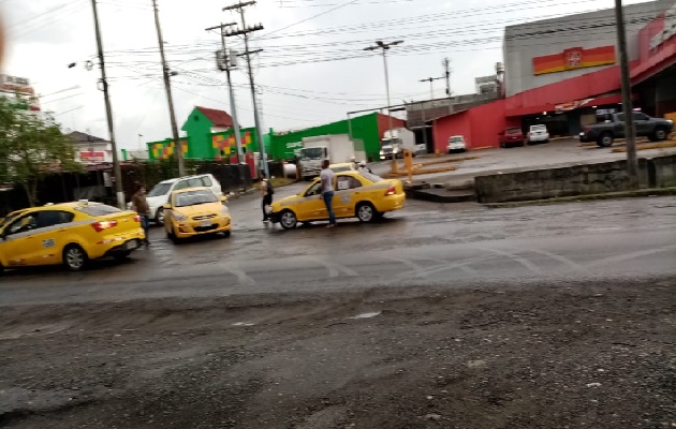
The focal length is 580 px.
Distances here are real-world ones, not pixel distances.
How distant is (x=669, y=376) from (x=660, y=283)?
2.88 meters

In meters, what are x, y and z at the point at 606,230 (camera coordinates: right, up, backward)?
(5.05, -0.29, -10.89)

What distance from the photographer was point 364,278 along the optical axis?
862cm

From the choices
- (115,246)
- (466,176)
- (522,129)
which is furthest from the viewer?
(522,129)

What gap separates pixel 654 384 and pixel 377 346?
2.29 m

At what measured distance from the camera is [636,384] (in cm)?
404

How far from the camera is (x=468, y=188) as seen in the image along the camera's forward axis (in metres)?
20.2

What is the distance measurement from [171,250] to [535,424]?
1270 cm

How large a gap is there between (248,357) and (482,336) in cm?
220

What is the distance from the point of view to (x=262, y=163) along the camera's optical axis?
4222 centimetres

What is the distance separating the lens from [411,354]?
5.08 m

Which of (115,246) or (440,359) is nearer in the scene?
(440,359)

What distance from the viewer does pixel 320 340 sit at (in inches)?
229

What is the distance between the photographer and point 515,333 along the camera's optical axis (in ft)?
17.6

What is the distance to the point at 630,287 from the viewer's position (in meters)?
6.58

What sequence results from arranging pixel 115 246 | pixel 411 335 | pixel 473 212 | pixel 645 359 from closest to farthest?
pixel 645 359, pixel 411 335, pixel 115 246, pixel 473 212

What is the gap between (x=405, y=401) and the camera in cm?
413

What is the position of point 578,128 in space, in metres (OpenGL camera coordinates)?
(22.46, 8.05, -54.00)

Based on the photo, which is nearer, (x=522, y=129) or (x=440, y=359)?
(x=440, y=359)

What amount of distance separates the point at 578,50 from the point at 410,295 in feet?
186

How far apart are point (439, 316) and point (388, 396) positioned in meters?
2.08

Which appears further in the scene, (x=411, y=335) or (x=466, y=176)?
(x=466, y=176)

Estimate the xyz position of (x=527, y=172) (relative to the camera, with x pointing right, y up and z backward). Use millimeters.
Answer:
(6044, 1353, -18484)
